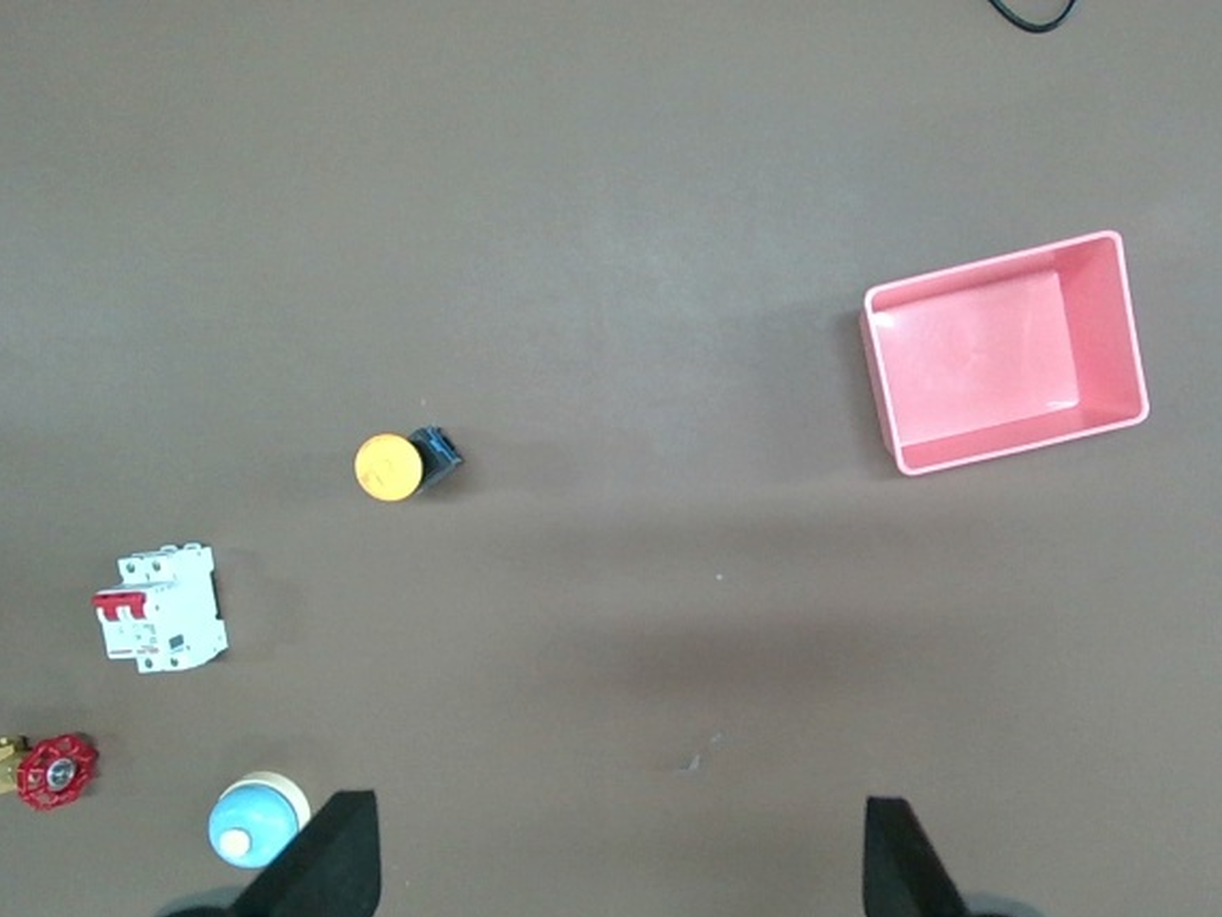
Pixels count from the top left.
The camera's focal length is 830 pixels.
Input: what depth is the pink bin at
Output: ~52.9 centimetres
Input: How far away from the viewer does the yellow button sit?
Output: ~47.0 centimetres
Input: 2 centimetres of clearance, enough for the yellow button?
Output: no
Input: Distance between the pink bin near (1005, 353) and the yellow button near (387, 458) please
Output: ~38.6 centimetres
